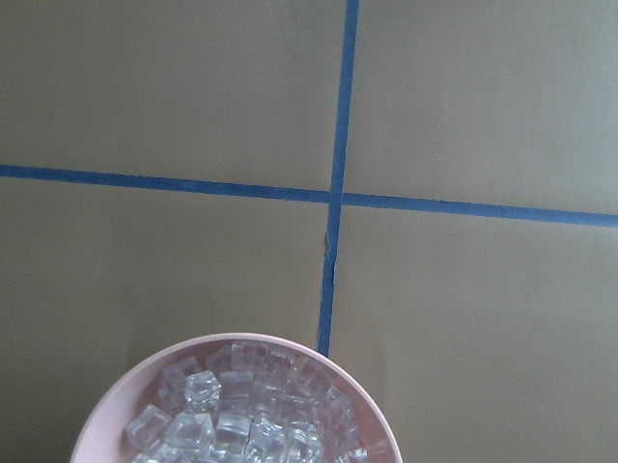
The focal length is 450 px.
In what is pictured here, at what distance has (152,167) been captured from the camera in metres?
0.37

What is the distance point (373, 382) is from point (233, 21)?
1.047 feet

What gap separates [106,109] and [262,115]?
0.13 metres

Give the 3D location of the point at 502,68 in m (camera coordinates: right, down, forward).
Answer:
(0.161, -0.135, 0.373)

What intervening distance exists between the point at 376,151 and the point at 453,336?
16.4 cm

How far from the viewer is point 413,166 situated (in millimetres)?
369

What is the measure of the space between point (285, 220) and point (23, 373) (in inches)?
9.62

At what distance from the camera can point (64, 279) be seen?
1.188 feet

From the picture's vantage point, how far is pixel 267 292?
0.36m

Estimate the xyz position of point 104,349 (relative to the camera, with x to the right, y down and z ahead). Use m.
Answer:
(-0.166, 0.097, 0.360)

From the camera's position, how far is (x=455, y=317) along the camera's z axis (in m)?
0.36

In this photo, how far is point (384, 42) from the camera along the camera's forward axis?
14.69 inches

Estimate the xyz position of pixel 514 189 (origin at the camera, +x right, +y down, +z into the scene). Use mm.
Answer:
(169, -34, 369)

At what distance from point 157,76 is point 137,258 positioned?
152mm

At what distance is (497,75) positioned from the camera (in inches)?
14.68

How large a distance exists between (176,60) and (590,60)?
34.7 centimetres

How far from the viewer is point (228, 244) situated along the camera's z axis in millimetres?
365

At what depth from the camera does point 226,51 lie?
0.37 m
